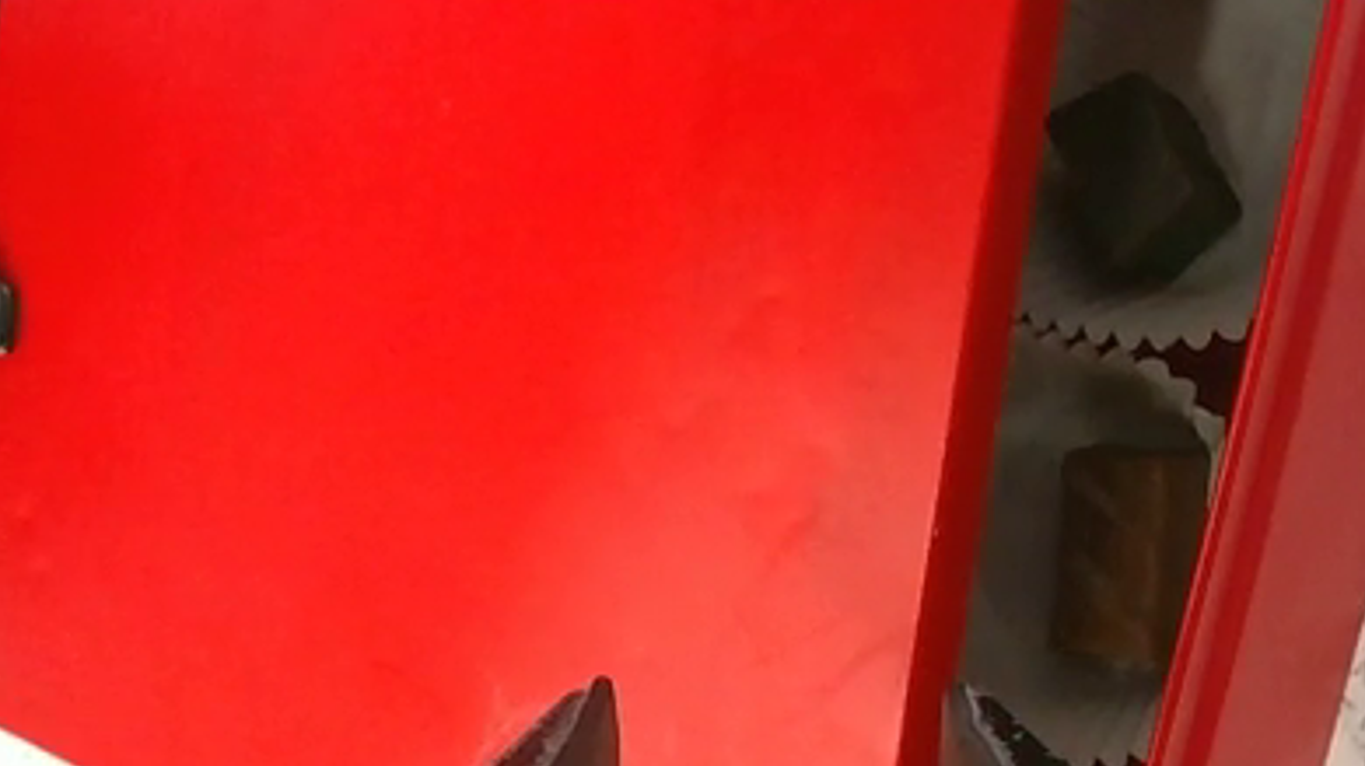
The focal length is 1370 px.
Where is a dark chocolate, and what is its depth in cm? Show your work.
Position in the image: (1142, 187)
Edges: (1092, 89), (1183, 271)
Span in the image = sqrt((1183 - 1092)**2 + (271 - 89)**2) = 203 px
Physical span ~ 3.1 cm
Depth = focal length * physical span / span in the image = 1370 * 3.1 / 203 = 20.9 cm
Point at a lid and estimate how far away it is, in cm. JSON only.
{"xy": [512, 106], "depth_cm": 20.4}
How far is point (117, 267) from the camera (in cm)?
26.3
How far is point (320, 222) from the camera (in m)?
0.230
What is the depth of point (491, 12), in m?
0.207
